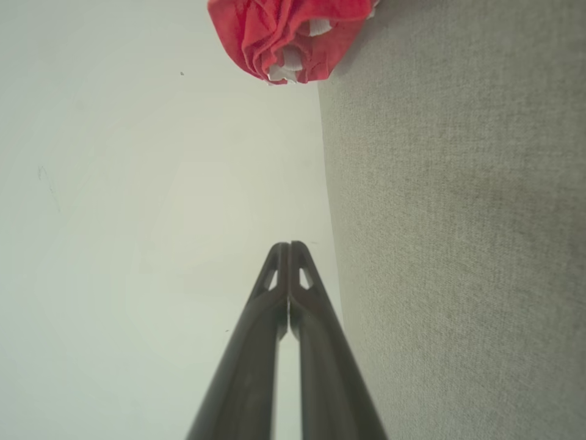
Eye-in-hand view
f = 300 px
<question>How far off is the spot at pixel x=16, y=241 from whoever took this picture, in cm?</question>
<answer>Roughly 55.3cm.</answer>
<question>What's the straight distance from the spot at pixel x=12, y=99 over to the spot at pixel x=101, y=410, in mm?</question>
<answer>Roughly 670mm.</answer>
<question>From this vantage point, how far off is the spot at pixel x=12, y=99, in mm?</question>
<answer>Roughly 500mm.</answer>
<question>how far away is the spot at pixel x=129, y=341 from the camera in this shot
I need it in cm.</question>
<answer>Roughly 63.6cm.</answer>
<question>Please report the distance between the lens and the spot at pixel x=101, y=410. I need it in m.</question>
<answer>Roughly 0.665m.</answer>
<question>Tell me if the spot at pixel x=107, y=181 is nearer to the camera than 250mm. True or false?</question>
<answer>False.</answer>
